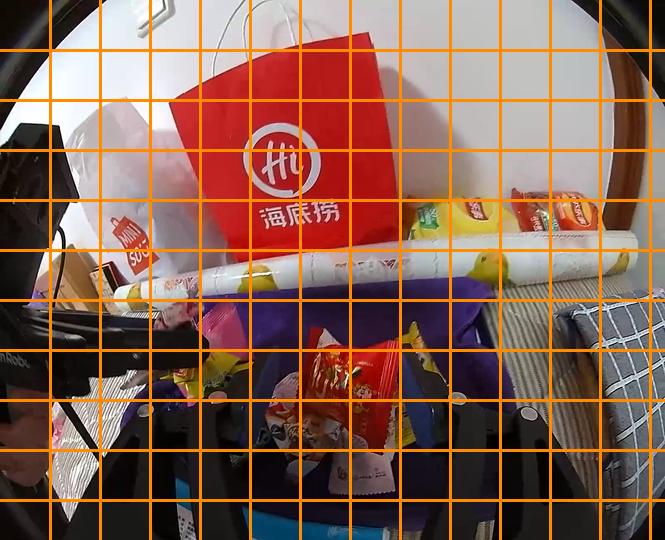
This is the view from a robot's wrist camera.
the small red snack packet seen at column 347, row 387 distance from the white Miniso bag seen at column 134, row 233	37 centimeters.
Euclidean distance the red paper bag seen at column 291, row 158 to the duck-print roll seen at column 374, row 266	14 centimeters.
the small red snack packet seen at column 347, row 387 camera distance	12 centimeters.
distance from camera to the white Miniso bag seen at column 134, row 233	28 centimeters.
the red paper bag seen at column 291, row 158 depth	23 centimeters.
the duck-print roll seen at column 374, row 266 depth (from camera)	25 centimeters.
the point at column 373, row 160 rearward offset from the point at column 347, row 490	10 centimeters.
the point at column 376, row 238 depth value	29 centimeters.
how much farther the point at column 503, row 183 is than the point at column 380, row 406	22 centimeters.
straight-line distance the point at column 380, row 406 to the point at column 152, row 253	36 centimeters.
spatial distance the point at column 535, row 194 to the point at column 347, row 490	43 centimeters.
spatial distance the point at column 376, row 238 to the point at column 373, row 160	9 centimeters.
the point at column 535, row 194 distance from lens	28 centimeters.
